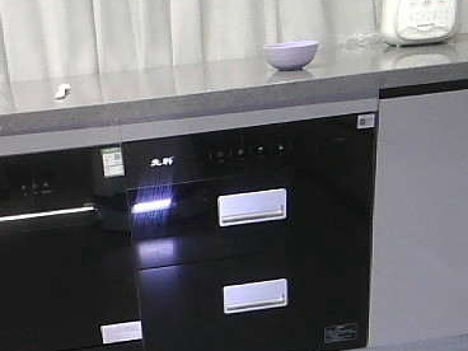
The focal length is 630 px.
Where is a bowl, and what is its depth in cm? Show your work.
Pixel: (290, 55)
Opposite edges: (266, 55), (314, 55)
Size in the image = 314 − 266 = 48 px
True size ≈ 11.2 cm
Distance from the camera = focal length × true size / size in the image = 630 × 11.2 / 48 = 147.0 cm
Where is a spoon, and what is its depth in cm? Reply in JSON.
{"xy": [60, 90], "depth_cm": 154.0}
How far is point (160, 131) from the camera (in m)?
1.389
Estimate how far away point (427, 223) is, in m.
1.547
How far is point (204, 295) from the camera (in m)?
1.563
